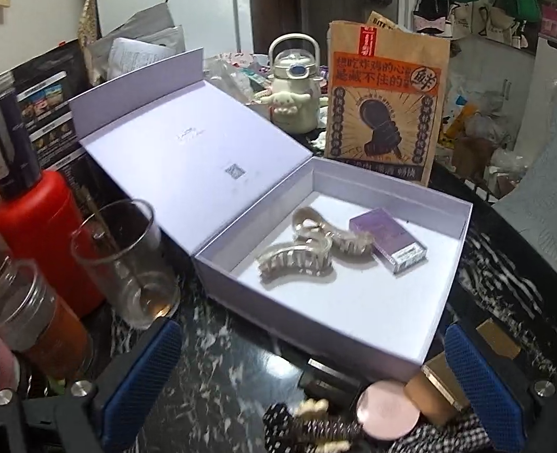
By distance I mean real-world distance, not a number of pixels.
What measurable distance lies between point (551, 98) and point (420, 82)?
1495mm

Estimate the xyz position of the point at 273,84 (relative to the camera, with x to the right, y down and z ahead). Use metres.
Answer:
(-0.014, -0.270, 0.568)

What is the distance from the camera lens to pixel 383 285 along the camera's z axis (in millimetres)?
320

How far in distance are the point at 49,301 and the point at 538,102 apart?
1982 millimetres

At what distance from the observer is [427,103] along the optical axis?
13.97 inches

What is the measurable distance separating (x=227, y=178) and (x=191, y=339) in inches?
7.09

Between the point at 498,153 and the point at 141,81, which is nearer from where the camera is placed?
the point at 141,81

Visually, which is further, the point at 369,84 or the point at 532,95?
the point at 532,95

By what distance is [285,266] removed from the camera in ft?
1.143

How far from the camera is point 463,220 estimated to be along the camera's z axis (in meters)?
0.340

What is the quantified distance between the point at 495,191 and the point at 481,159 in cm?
24.4

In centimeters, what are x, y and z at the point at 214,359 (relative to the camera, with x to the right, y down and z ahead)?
(-6.1, 12.2, 27.6)

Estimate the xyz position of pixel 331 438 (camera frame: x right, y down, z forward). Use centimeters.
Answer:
(3.3, 14.7, 18.4)

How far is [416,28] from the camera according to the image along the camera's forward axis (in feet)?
5.081

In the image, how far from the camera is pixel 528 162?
1329 mm

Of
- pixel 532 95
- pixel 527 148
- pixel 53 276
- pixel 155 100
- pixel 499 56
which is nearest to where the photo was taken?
pixel 53 276

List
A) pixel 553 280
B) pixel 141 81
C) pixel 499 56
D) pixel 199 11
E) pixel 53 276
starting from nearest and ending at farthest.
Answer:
1. pixel 53 276
2. pixel 553 280
3. pixel 141 81
4. pixel 199 11
5. pixel 499 56

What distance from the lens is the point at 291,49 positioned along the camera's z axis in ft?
1.781

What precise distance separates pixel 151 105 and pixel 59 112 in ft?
0.434

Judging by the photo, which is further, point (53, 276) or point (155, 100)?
point (155, 100)

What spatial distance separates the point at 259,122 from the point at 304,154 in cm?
8.0

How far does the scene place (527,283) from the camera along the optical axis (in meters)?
0.292

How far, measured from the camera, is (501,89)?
1.692 meters
